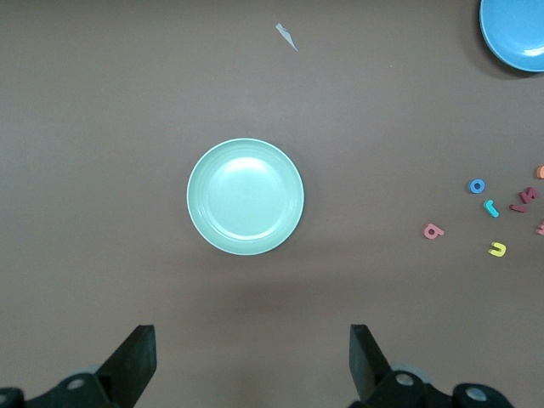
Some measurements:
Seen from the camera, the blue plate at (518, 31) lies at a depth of 54.4 centimetres.
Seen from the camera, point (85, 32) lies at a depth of 55.0 centimetres.
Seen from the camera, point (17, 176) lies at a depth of 57.6 centimetres.
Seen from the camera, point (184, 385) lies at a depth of 61.5 centimetres.
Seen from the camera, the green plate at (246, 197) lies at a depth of 57.1 centimetres.
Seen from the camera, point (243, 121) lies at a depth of 56.5 centimetres.
